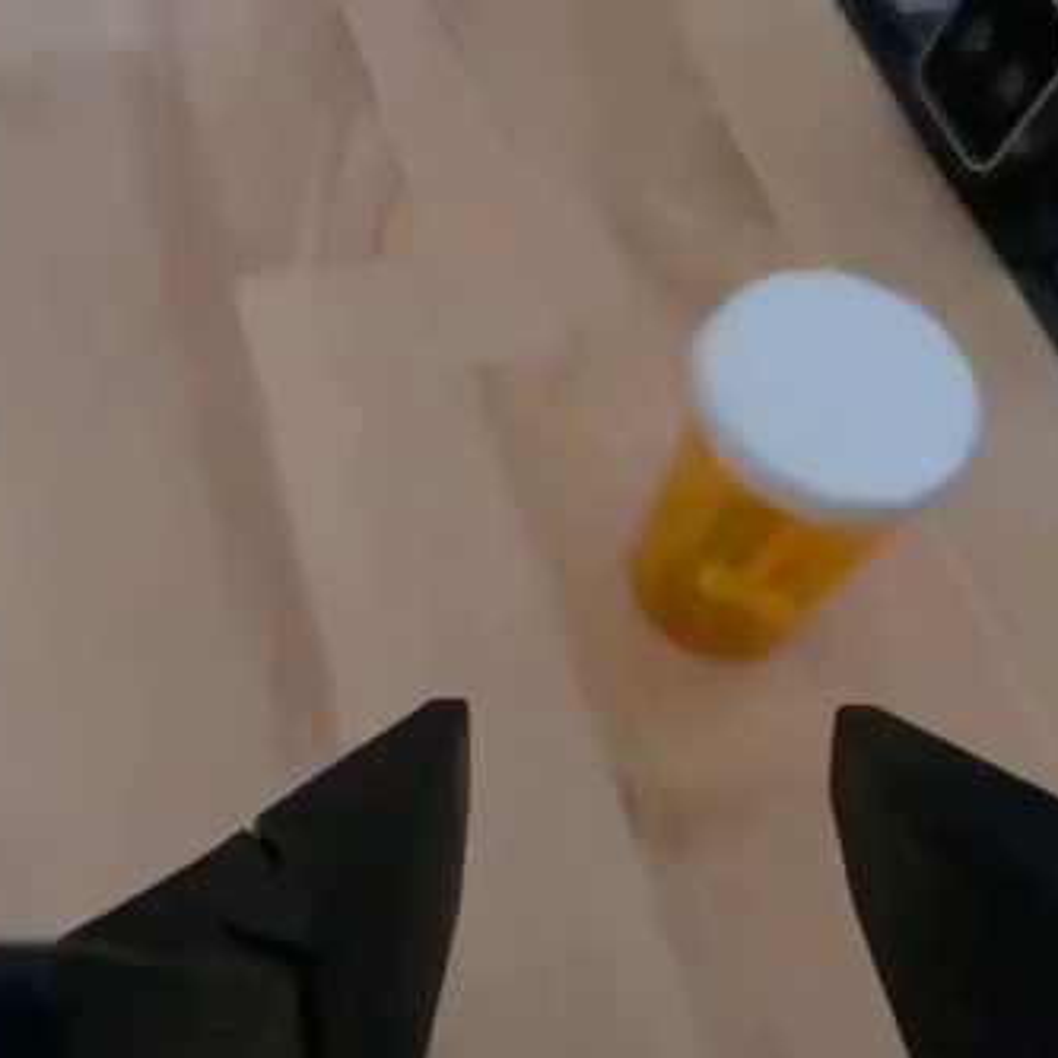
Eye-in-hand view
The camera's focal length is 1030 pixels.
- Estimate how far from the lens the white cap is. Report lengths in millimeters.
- 157 millimeters.
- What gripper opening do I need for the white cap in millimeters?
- 44 millimeters.
